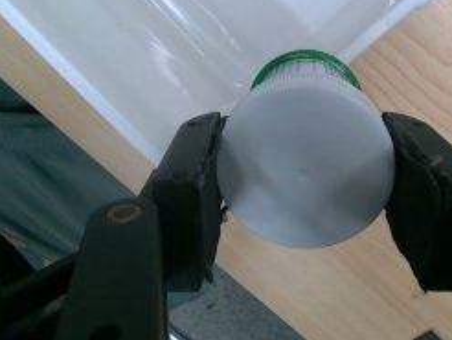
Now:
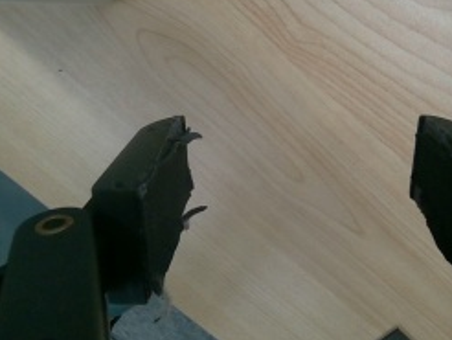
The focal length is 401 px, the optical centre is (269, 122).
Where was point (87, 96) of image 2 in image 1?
hidden
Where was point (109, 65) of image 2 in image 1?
hidden
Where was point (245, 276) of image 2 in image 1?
[321, 287]
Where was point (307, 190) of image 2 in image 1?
[375, 230]
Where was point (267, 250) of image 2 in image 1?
[340, 270]
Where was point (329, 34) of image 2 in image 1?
hidden
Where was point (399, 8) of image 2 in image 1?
out of view
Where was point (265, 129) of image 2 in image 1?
hidden
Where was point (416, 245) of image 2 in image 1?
out of view
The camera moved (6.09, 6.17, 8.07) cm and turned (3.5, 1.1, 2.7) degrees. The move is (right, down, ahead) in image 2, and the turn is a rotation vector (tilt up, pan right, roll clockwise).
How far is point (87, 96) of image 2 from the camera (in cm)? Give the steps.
Same point in image 1: hidden, so can't triangulate
Depth by eye ≈ 23.3 cm
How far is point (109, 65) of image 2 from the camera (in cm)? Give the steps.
Same point in image 1: hidden, so can't triangulate
Depth by eye ≈ 22.7 cm
